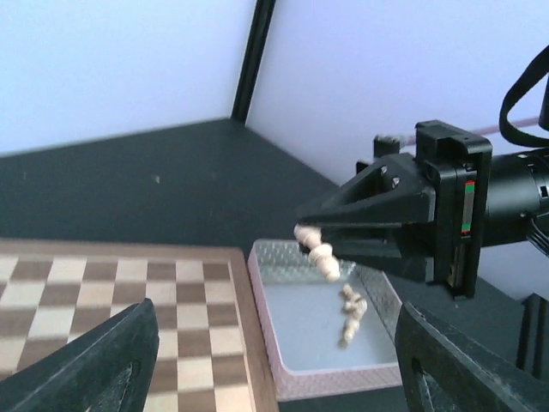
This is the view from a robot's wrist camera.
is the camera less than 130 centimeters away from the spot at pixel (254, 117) Yes
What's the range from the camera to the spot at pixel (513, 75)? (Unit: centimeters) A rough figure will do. ~51 centimeters
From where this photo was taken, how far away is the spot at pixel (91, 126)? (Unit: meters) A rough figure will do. ~0.60 meters
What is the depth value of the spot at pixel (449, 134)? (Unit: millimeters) ~184 millimeters
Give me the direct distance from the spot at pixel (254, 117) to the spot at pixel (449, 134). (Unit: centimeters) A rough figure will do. ~71 centimeters
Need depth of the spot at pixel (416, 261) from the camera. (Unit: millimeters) ~191 millimeters
